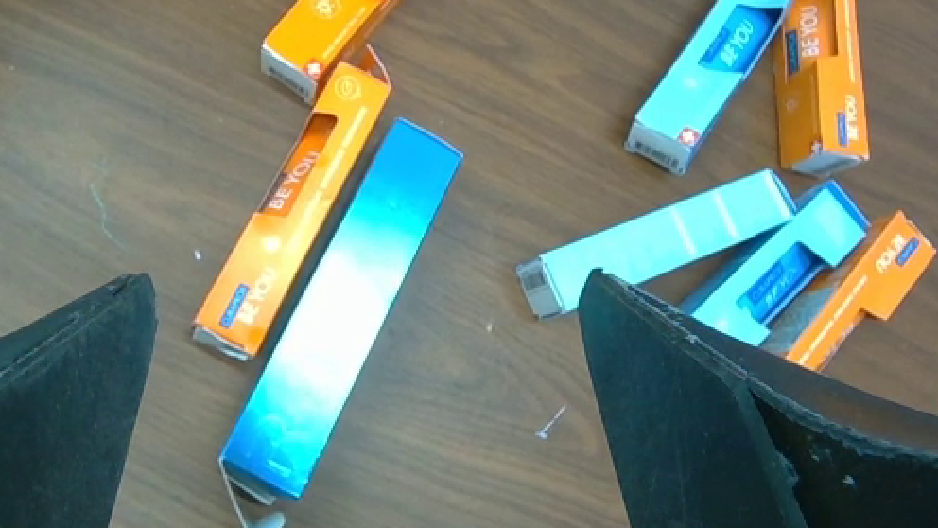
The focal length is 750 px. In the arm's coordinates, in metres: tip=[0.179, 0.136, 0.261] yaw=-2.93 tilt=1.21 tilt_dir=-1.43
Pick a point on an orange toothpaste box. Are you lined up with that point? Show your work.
Orange toothpaste box: at (246, 298)
Spot straight below the gripper: (289, 380)
Error right in the picture ≈ -0.021 m
Error up in the picture ≈ 0.039 m
Picture right, in the arm's axes = (cos(yaw), sin(yaw)) = (cos(-2.93), sin(-2.93)) = (-0.978, -0.210)
Picture up, in the arm's axes = (-sin(yaw), cos(yaw)) = (0.210, -0.978)
Move = error right * picture right + error up * picture up = -0.021 * (-0.978, -0.210) + 0.039 * (0.210, -0.978) = (0.029, -0.034) m
New position = tip + move = (0.179, 0.136) + (0.029, -0.034) = (0.208, 0.102) m
Length of the move = sqrt(0.029^2 + (-0.034)^2) = 0.045 m
Lined up (within 0.02 m)? 0.045 >= 0.02, so no
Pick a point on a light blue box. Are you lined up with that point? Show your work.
Light blue box: at (670, 127)
Spot straight below the gripper: (289, 380)
Error right in the picture ≈ 0.213 m
Error up in the picture ≈ 0.145 m
Picture right, in the arm's axes = (cos(yaw), sin(yaw)) = (cos(-2.93), sin(-2.93)) = (-0.978, -0.210)
Picture up, in the arm's axes = (-sin(yaw), cos(yaw)) = (0.210, -0.978)
Move = error right * picture right + error up * picture up = 0.213 * (-0.978, -0.210) + 0.145 * (0.210, -0.978) = (-0.178, -0.187) m
New position = tip + move = (0.179, 0.136) + (-0.178, -0.187) = (0.001, -0.051) m
Length of the move = sqrt((-0.178)^2 + (-0.187)^2) = 0.258 m
Lined up (within 0.02 m)? 0.258 >= 0.02, so no
